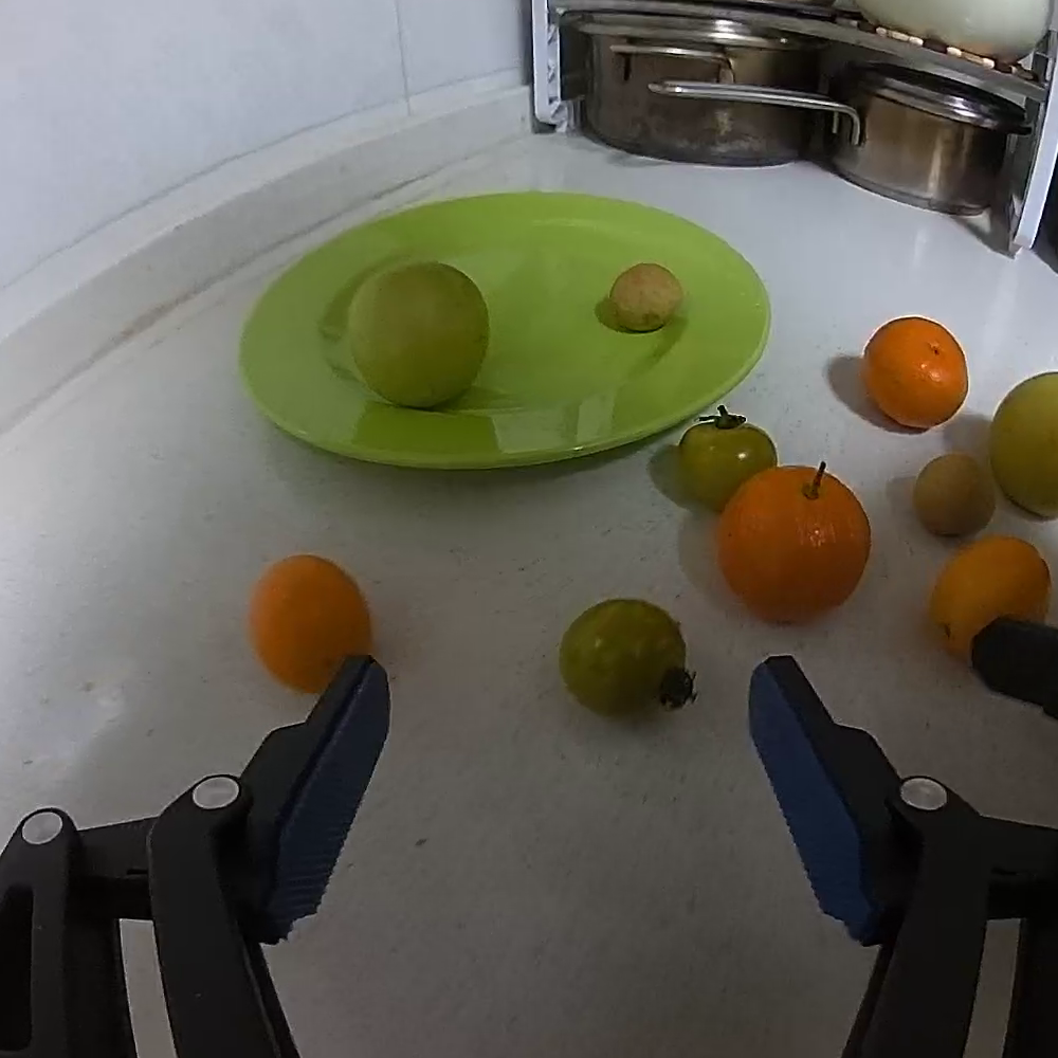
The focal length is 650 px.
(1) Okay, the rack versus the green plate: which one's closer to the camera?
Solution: The green plate.
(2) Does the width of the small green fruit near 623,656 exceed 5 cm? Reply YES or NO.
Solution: NO.
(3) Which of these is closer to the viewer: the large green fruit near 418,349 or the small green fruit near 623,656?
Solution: The small green fruit.
